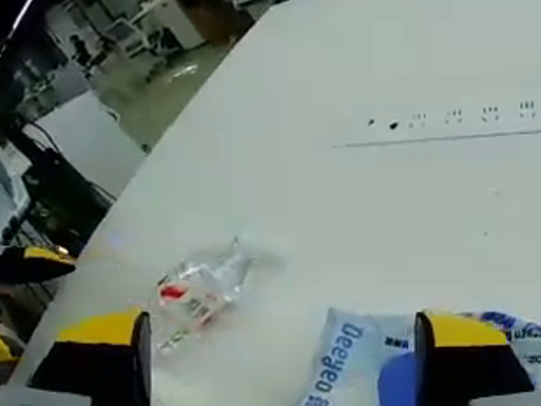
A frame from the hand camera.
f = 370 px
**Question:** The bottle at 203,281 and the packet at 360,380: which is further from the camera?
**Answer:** bottle

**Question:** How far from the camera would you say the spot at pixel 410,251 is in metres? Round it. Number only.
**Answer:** 0.29

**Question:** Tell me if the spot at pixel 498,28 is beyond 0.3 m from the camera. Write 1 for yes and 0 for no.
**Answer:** 1

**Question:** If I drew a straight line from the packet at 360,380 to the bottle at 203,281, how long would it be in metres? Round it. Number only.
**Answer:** 0.17

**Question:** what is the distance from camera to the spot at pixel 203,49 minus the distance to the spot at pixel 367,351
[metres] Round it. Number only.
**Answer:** 3.62

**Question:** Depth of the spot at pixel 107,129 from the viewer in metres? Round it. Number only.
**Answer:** 1.95

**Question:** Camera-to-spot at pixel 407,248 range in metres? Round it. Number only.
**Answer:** 0.30

